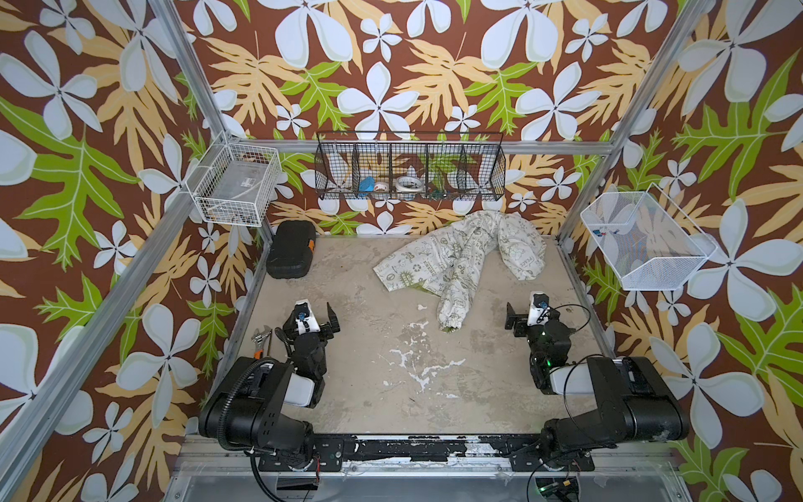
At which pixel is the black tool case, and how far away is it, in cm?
(292, 245), 112.4 cm
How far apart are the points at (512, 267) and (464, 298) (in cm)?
27.9
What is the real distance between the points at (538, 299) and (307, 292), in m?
0.74
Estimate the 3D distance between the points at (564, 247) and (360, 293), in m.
0.87
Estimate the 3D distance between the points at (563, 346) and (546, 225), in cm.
68.7
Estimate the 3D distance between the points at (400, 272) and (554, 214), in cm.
65.0
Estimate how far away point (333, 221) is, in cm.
122.3
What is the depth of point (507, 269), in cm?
112.8
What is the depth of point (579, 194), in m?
1.11
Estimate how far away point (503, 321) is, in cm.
99.8
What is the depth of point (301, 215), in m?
1.19
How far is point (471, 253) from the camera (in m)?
1.09
